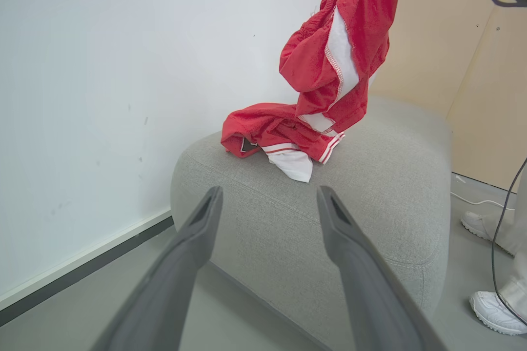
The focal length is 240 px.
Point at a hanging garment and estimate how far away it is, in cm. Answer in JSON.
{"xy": [316, 64], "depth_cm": 30.2}
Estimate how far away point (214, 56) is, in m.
0.629
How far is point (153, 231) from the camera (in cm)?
67.4
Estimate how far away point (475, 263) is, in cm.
78.1
